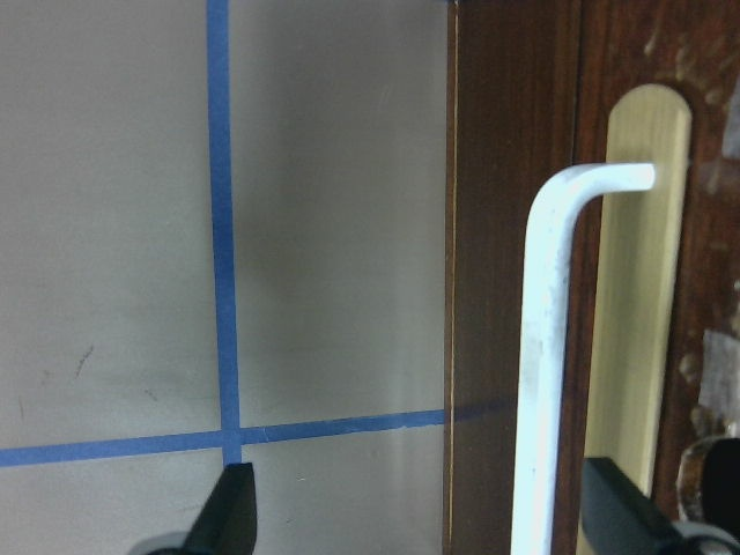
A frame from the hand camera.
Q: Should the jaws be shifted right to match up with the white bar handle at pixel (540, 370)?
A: yes
